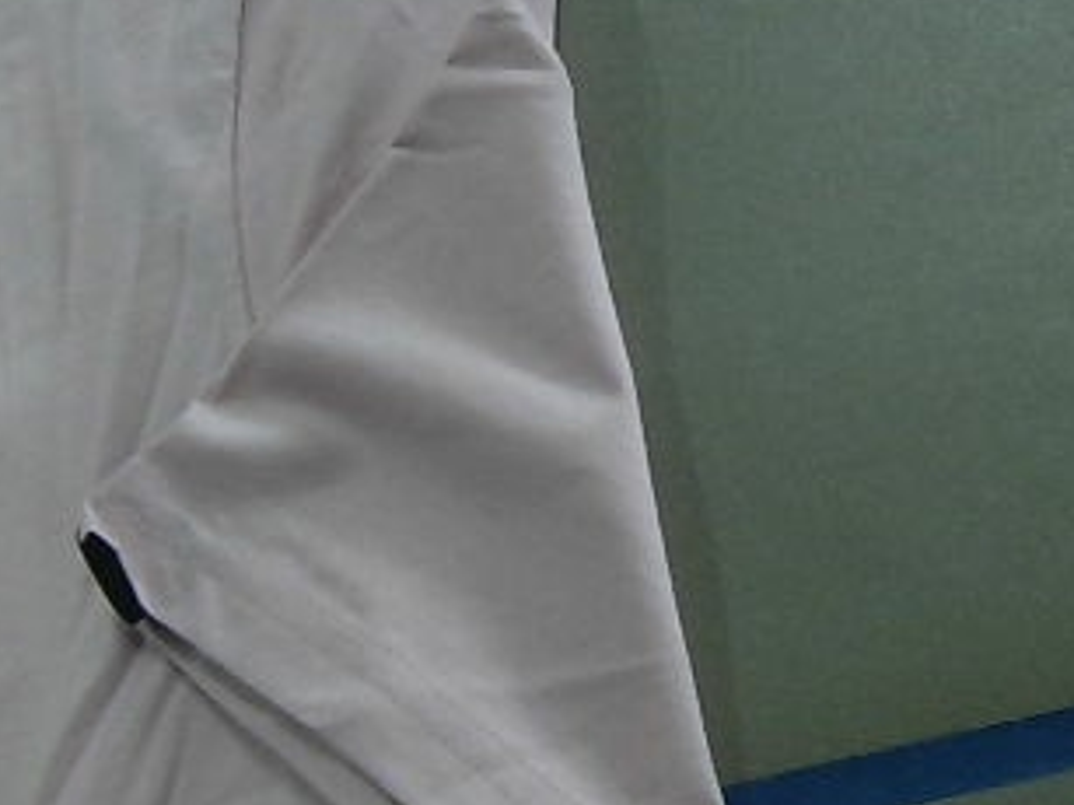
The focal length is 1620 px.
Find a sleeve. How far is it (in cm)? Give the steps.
Pixel: (386, 537)
Opposite edges: (102, 586), (648, 481)
Apparent span = sqrt((648 - 102)**2 + (586 - 481)**2) = 556 px
Real span ~ 10.1 cm
Depth = focal length * real span / apparent span = 1620 * 10.1 / 556 = 29.4 cm
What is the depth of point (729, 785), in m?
0.276
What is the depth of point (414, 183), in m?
0.311
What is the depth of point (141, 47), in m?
0.336
